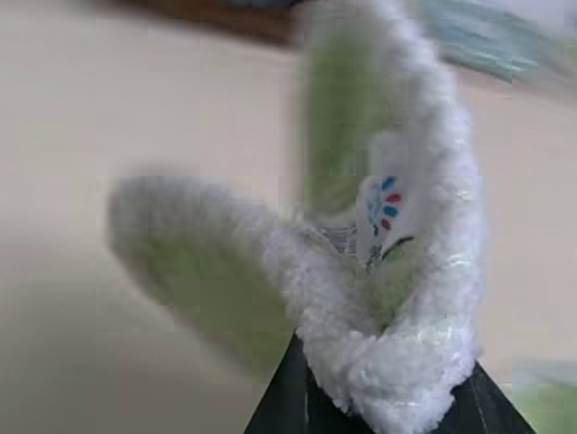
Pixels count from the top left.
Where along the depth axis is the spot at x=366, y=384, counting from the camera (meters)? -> 0.063m
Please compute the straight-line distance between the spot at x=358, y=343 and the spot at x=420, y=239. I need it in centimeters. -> 1.7cm
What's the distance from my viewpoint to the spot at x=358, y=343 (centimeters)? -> 6.7cm
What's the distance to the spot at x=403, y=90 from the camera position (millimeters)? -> 94mm
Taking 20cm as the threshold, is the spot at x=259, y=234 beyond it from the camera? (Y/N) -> N
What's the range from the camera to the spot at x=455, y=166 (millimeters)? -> 80mm
